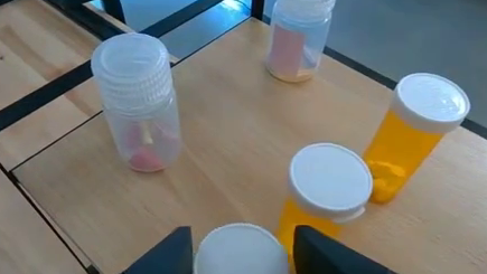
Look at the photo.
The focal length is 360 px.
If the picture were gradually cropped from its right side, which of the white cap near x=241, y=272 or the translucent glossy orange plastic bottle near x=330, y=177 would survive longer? the white cap
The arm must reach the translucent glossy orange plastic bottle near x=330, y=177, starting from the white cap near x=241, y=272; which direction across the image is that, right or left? right
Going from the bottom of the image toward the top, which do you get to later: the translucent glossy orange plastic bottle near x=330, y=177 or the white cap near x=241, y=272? the translucent glossy orange plastic bottle
